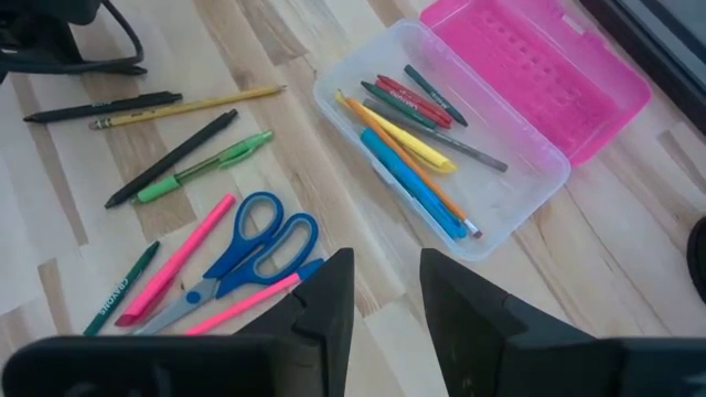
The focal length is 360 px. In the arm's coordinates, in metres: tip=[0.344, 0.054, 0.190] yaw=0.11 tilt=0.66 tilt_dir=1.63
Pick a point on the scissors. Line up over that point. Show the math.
Scissors: pixel (232, 271)
Spot straight below the gripper: (356, 294)
Gap right in the picture ~ -0.106 m
Gap up in the picture ~ 0.017 m
Picture right, in the arm's axes = (cos(yaw), sin(yaw)) = (cos(0.11), sin(0.11)) = (0.994, 0.110)
Picture up, in the arm's axes = (-sin(yaw), cos(yaw)) = (-0.110, 0.994)
Move = gap right * picture right + gap up * picture up = -0.106 * (0.994, 0.110) + 0.017 * (-0.110, 0.994) = (-0.107, 0.005) m
Target = tip + move = (0.344, 0.054) + (-0.107, 0.005) = (0.237, 0.059) m
Distance to move = sqrt((-0.107)**2 + 0.005**2) = 0.107 m
Lined up already (within 0.02 m)? 0.107 >= 0.02, so no
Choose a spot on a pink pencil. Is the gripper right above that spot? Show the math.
Pink pencil: pixel (148, 299)
Spot straight below the gripper: (356, 294)
Gap right in the picture ~ -0.171 m
Gap up in the picture ~ -0.006 m
Picture right, in the arm's axes = (cos(yaw), sin(yaw)) = (cos(0.11), sin(0.11)) = (0.994, 0.110)
Picture up, in the arm's axes = (-sin(yaw), cos(yaw)) = (-0.110, 0.994)
Move = gap right * picture right + gap up * picture up = -0.171 * (0.994, 0.110) + (-0.006) * (-0.110, 0.994) = (-0.169, -0.025) m
Target = tip + move = (0.344, 0.054) + (-0.169, -0.025) = (0.175, 0.029) m
Distance to move = sqrt((-0.169)**2 + (-0.025)**2) = 0.171 m
Lined up (within 0.02 m)? 0.171 >= 0.02, so no
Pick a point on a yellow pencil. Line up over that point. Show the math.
Yellow pencil: pixel (210, 103)
Spot straight below the gripper: (356, 294)
Gap right in the picture ~ -0.145 m
Gap up in the picture ~ 0.181 m
Picture right, in the arm's axes = (cos(yaw), sin(yaw)) = (cos(0.11), sin(0.11)) = (0.994, 0.110)
Picture up, in the arm's axes = (-sin(yaw), cos(yaw)) = (-0.110, 0.994)
Move = gap right * picture right + gap up * picture up = -0.145 * (0.994, 0.110) + 0.181 * (-0.110, 0.994) = (-0.164, 0.164) m
Target = tip + move = (0.344, 0.054) + (-0.164, 0.164) = (0.180, 0.218) m
Distance to move = sqrt((-0.164)**2 + 0.164**2) = 0.232 m
Lined up already (within 0.02 m)? 0.232 >= 0.02, so no
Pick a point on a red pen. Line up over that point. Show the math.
Red pen: pixel (398, 87)
Spot straight below the gripper: (356, 294)
Gap right in the picture ~ 0.042 m
Gap up in the picture ~ 0.201 m
Picture right, in the arm's axes = (cos(yaw), sin(yaw)) = (cos(0.11), sin(0.11)) = (0.994, 0.110)
Picture up, in the arm's axes = (-sin(yaw), cos(yaw)) = (-0.110, 0.994)
Move = gap right * picture right + gap up * picture up = 0.042 * (0.994, 0.110) + 0.201 * (-0.110, 0.994) = (0.020, 0.204) m
Target = tip + move = (0.344, 0.054) + (0.020, 0.204) = (0.364, 0.258) m
Distance to move = sqrt(0.020**2 + 0.204**2) = 0.205 m
Lined up already (within 0.02 m)? 0.205 >= 0.02, so no
